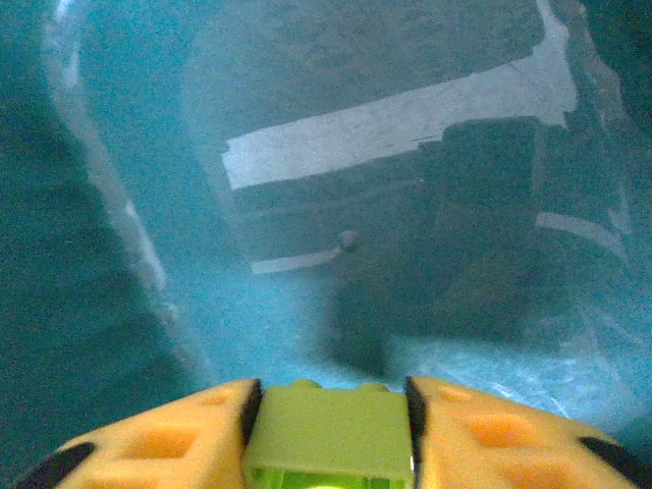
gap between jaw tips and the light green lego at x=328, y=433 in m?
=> It measures 0.016 m.
